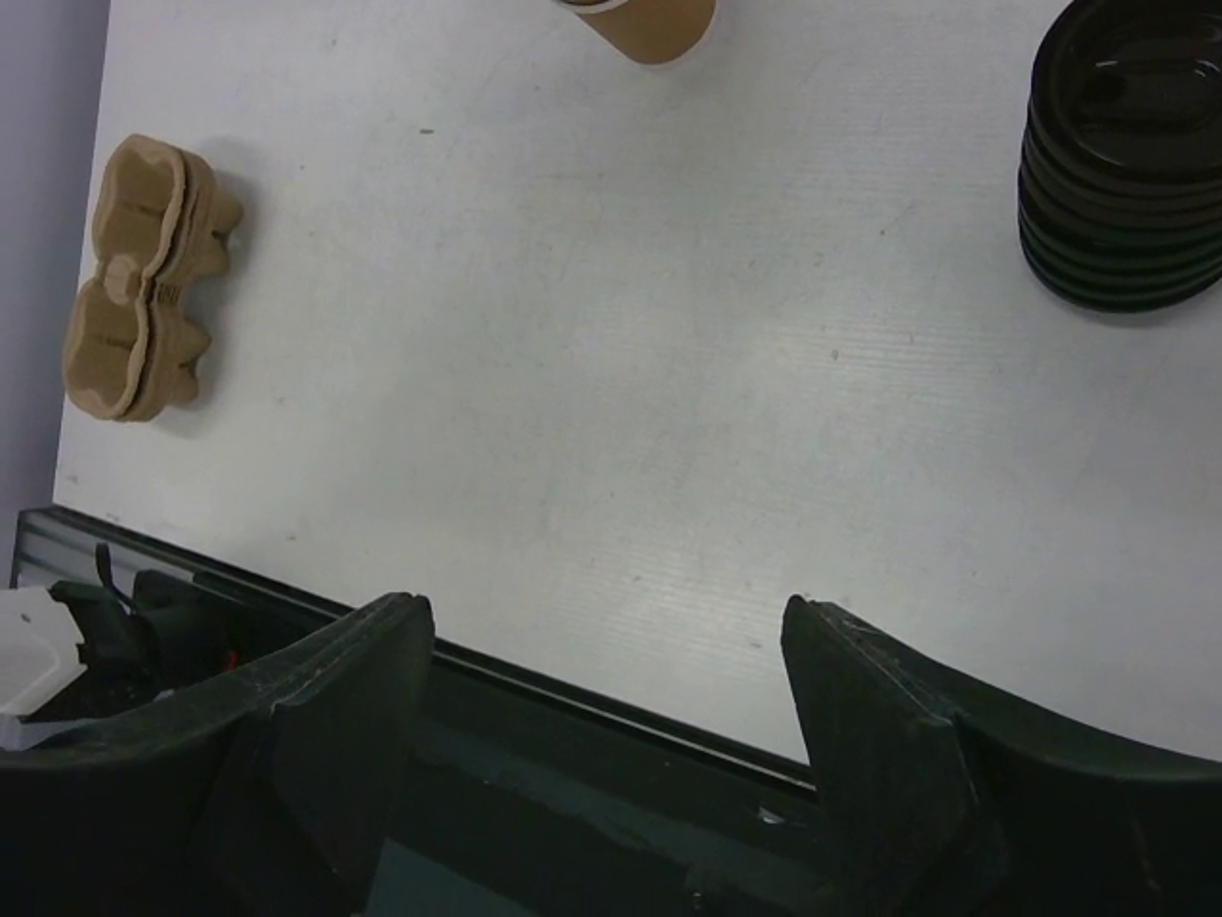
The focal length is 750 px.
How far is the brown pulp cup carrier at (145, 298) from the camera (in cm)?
56.5
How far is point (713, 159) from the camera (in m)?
0.437
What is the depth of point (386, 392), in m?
0.541
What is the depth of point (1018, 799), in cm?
5.7
